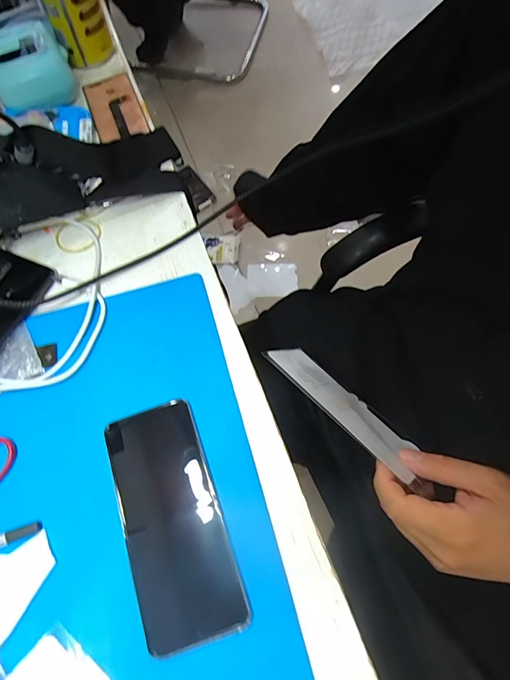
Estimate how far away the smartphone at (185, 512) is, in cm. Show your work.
Opposite edges: (135, 414), (204, 641)
Actual size parallel to the image plane: about 17.5 cm
Size in the image = sqrt((204 - 135)^2 + (641 - 414)^2) = 237 px
Focal length: about 380 px
Depth = focal length * actual size / size in the image = 380 * 17.5 / 237 = 28.1 cm
